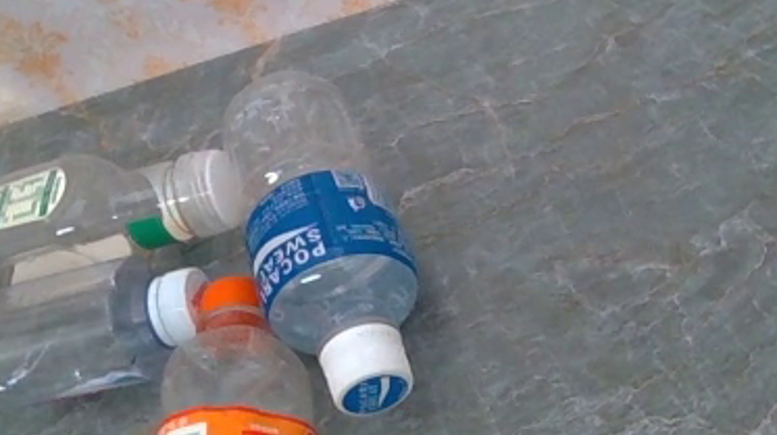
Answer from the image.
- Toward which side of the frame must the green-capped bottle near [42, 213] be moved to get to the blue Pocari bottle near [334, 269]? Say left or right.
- Right
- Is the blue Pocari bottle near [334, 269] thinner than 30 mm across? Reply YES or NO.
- NO
